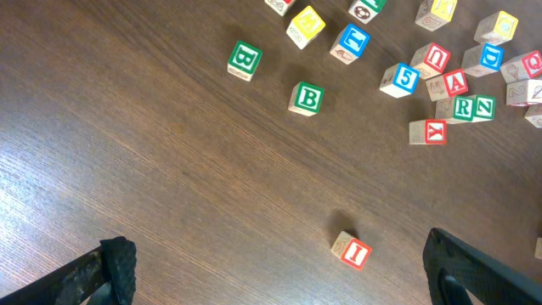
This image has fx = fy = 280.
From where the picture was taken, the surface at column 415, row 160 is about 37.3 cm away.
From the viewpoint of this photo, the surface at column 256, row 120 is 34.0 cm away.
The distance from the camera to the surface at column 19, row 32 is 29.9 cm.
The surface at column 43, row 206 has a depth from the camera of 30.3 cm.
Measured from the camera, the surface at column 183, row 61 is 32.6 cm away.
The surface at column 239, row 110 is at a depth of 33.6 cm.
